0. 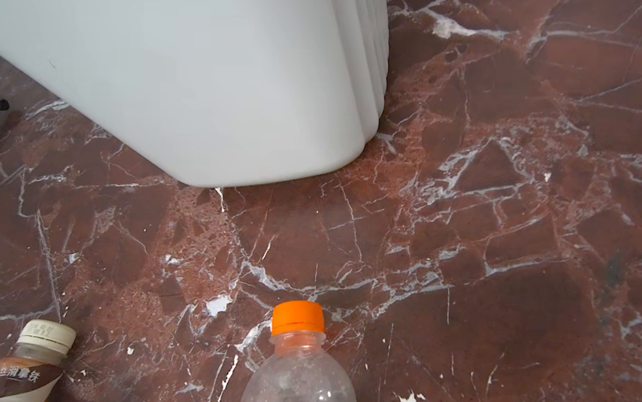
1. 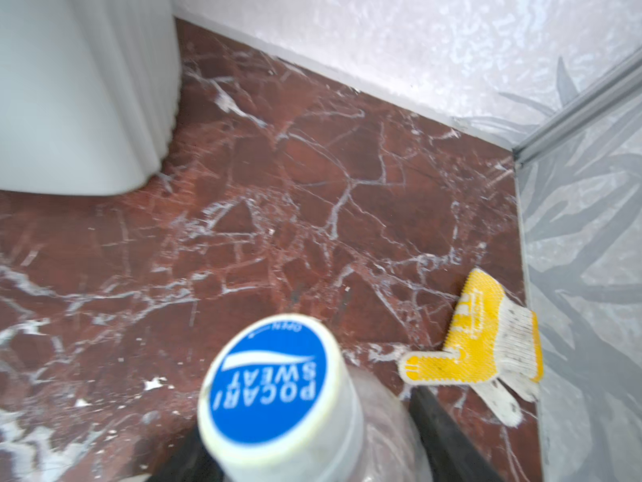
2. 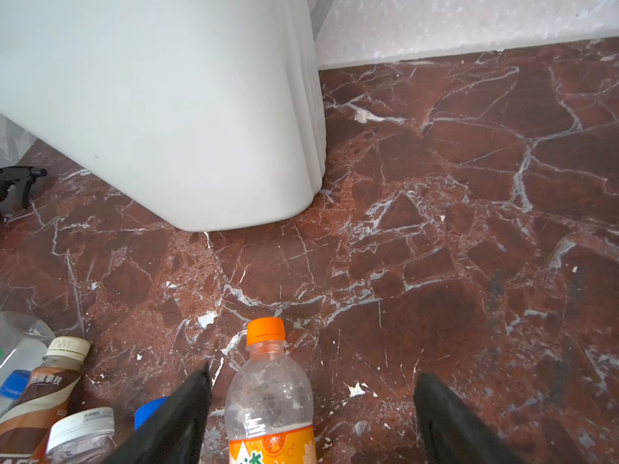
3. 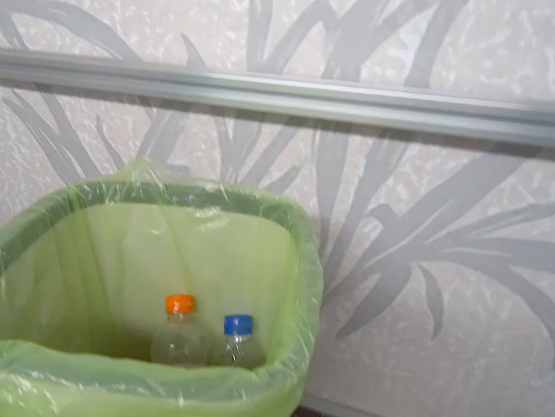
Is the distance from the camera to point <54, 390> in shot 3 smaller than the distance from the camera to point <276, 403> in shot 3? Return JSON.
{"answer": true}
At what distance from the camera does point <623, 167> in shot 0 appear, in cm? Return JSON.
{"answer_cm": 21.0}
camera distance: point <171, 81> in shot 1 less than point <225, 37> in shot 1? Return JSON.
{"answer": true}
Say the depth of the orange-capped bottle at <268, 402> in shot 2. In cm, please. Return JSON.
{"answer_cm": 16.7}
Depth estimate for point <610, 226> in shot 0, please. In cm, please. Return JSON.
{"answer_cm": 19.7}
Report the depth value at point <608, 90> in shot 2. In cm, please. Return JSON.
{"answer_cm": 27.1}
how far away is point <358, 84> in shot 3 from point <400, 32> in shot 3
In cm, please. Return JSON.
{"answer_cm": 5.5}
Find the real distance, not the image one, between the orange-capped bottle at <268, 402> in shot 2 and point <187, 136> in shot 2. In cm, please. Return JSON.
{"answer_cm": 17.2}
